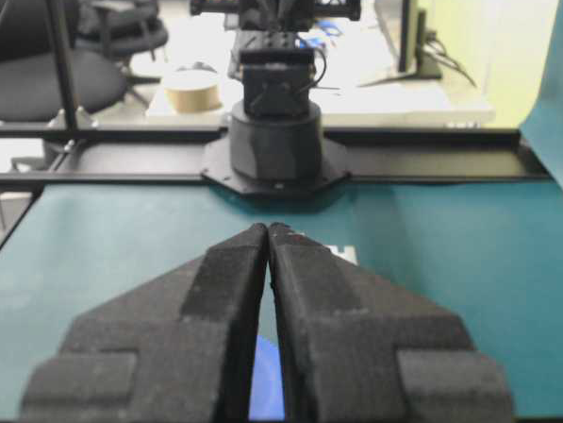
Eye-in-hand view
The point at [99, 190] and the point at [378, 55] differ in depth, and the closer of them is the point at [99, 190].
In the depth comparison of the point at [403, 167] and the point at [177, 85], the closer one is the point at [403, 167].
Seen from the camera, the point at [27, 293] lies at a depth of 48.9 centimeters.
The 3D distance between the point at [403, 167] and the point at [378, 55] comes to 60.6 centimeters.
